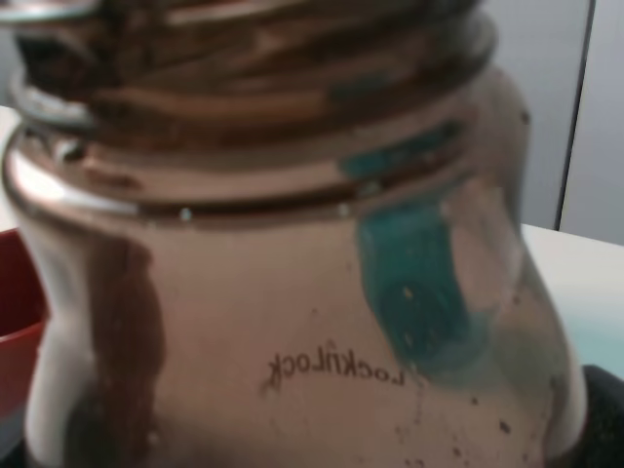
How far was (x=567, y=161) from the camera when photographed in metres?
0.50

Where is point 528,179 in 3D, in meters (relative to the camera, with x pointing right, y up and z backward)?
(0.191, 0.049, -0.532)

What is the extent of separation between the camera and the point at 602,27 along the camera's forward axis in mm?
439

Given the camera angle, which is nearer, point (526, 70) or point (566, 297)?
point (566, 297)

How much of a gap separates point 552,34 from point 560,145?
9.1 cm

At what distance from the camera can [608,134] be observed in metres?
0.47

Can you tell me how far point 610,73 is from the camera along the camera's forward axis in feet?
1.48

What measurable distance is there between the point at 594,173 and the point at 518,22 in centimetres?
13.7

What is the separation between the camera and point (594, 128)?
476 millimetres

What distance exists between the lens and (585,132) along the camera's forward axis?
18.95 inches

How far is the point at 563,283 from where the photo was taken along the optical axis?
35.7 cm

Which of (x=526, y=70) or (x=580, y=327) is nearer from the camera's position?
(x=580, y=327)

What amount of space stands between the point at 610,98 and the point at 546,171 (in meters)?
0.08

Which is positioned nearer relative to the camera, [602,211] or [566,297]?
[566,297]

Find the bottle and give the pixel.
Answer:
(293, 293)

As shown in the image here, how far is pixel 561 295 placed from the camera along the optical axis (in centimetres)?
34.7

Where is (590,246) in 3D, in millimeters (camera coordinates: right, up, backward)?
(178, -7, -386)

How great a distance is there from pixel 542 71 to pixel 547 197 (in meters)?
0.11
